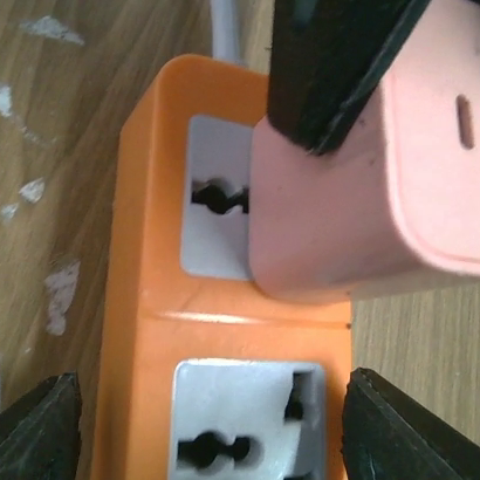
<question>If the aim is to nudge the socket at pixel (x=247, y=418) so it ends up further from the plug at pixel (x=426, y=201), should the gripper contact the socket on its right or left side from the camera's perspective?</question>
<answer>right</answer>
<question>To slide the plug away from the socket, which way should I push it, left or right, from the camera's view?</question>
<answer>right</answer>
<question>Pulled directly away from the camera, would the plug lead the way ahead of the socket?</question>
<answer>no</answer>
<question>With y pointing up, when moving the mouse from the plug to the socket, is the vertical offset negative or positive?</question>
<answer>negative</answer>
